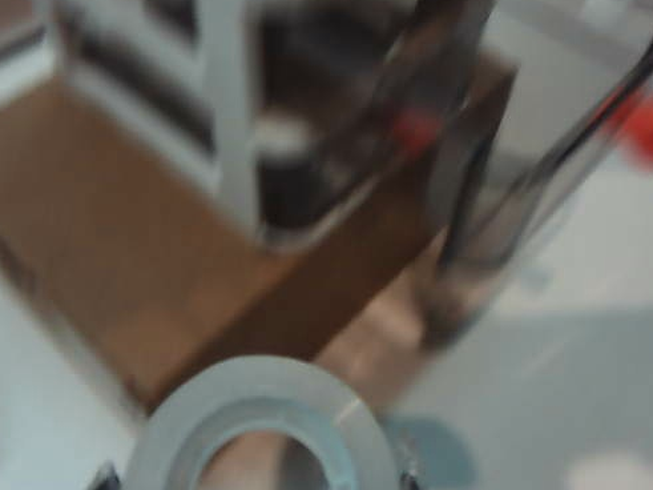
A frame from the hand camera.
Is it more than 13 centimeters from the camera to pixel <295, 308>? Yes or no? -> yes
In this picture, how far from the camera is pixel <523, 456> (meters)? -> 0.288 meters
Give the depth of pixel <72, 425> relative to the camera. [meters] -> 0.294 meters
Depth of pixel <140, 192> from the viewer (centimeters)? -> 25.5 centimeters
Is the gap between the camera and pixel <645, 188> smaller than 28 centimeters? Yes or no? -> no
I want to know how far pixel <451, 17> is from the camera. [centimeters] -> 24.0 centimeters
